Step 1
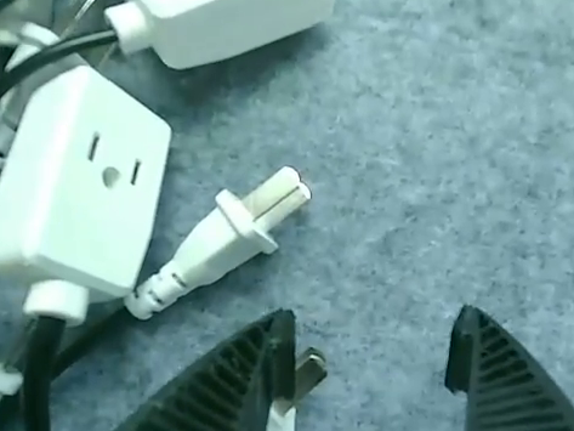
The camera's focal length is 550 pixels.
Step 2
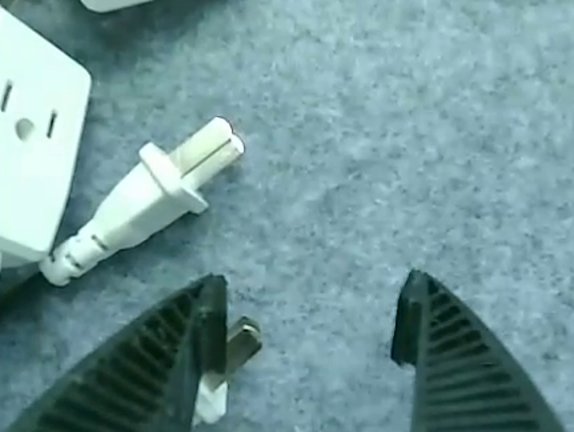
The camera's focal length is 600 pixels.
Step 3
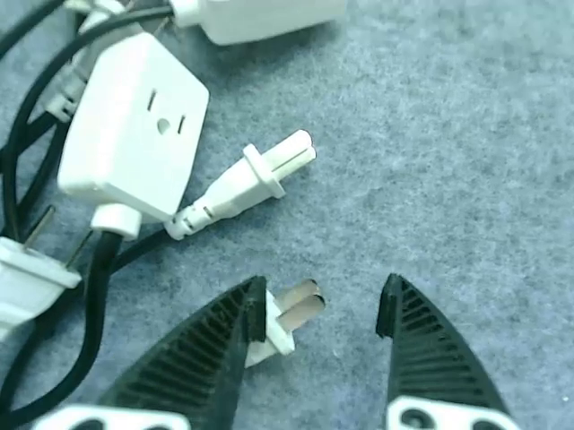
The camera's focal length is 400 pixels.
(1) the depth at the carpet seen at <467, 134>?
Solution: 14.6 cm
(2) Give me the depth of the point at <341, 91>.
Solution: 14.2 cm
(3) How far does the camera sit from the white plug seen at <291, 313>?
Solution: 12.2 cm
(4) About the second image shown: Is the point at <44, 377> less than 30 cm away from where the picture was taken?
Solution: yes
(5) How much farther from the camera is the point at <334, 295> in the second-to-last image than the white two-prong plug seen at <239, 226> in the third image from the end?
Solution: 2.1 cm
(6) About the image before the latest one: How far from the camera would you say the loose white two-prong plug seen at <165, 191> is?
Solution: 12.7 cm
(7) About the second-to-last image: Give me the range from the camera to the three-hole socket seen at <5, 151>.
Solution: 11.6 cm
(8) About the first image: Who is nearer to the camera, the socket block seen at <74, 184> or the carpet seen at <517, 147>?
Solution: the socket block
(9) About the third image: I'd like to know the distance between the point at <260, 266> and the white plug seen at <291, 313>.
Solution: 2.2 cm
